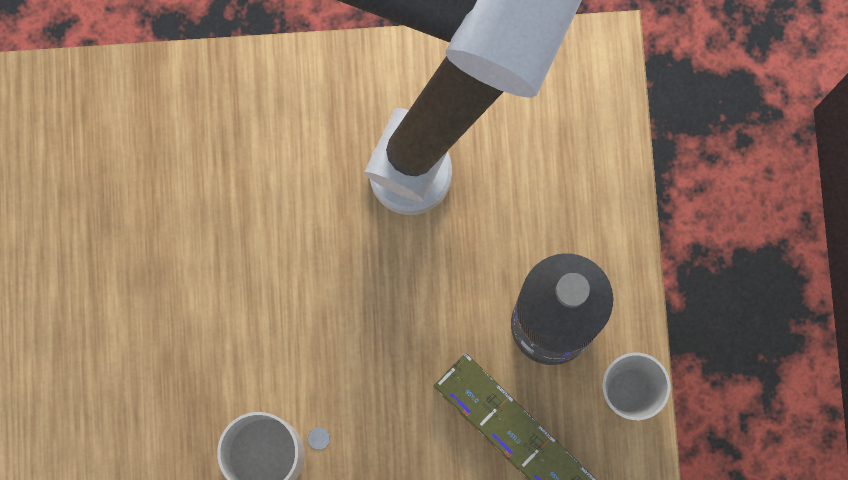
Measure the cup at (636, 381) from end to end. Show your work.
Actual span ≈ 7.1 cm
Edge pixels: (636, 353), (636, 419)
Apparent span = 419 − 353 = 66 px
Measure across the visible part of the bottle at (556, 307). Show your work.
Actual span ≈ 8.4 cm
Edge pixels: (521, 289), (600, 329)
Apparent span = √((600 − 521)² + (329 − 289)²) = 89 px
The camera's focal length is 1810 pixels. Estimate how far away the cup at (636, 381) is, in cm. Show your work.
Depth = focal length × actual span / apparent span = 1810 × 7.1 / 66 = 194.7 cm
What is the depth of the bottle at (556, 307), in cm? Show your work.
Depth = focal length × actual span / apparent span = 1810 × 8.4 / 89 = 170.8 cm
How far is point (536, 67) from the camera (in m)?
1.202
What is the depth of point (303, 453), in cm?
191.6
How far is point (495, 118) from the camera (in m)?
1.986
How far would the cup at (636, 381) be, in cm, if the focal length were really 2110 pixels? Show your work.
Depth = focal length × actual span / apparent span = 2110 × 7.1 / 66 = 227.0 cm
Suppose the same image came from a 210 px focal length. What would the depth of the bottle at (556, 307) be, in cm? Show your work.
Depth = focal length × actual span / apparent span = 210 × 8.4 / 89 = 19.8 cm
